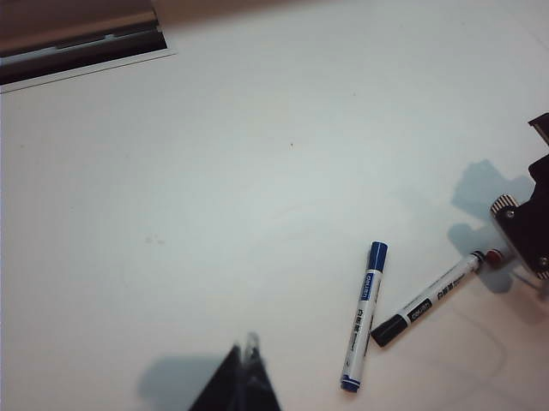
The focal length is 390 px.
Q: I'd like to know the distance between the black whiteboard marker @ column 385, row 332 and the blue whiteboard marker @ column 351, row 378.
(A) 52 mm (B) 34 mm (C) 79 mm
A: (A)
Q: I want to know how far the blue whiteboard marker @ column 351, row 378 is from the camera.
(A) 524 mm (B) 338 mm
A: (B)
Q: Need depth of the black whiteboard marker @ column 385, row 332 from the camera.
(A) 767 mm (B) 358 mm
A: (B)
